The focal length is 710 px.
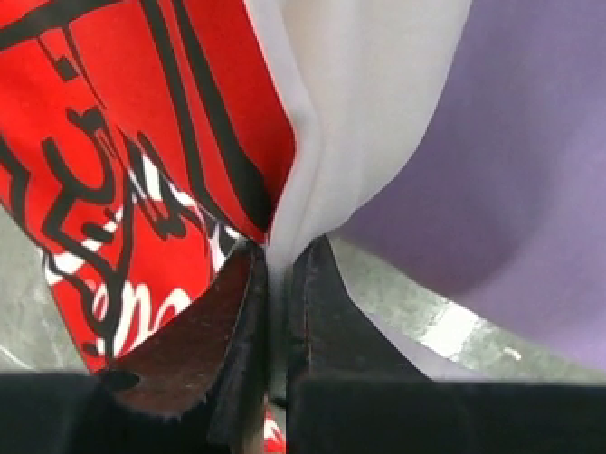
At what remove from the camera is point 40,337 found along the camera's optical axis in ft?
1.196

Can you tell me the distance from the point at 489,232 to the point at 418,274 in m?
0.035

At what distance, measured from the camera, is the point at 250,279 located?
0.385 ft

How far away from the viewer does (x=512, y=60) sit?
7.84 inches

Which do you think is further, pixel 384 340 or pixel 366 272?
pixel 366 272

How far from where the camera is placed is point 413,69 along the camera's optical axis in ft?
0.547

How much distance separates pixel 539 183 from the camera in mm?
210

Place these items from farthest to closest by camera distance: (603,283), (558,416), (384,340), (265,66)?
(603,283) → (265,66) → (384,340) → (558,416)

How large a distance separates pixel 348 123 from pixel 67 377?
12.2cm

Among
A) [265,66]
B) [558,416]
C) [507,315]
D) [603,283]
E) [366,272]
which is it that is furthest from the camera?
[366,272]

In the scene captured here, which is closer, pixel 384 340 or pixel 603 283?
pixel 384 340

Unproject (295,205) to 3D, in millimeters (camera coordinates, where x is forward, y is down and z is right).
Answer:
(142, -4, -1)

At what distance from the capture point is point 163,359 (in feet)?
0.281

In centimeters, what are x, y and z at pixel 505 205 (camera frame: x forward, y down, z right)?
(21.7, -0.7, 6.2)

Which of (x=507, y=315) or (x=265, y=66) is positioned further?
(x=507, y=315)

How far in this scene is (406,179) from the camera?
0.760ft

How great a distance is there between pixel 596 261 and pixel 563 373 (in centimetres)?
13.6

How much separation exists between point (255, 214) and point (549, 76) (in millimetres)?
98

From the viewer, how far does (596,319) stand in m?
0.221

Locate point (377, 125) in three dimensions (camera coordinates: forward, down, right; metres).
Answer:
(0.166, -0.024, 0.017)

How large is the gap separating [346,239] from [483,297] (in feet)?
0.179

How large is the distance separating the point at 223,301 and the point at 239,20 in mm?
65

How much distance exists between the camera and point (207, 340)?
9.1cm
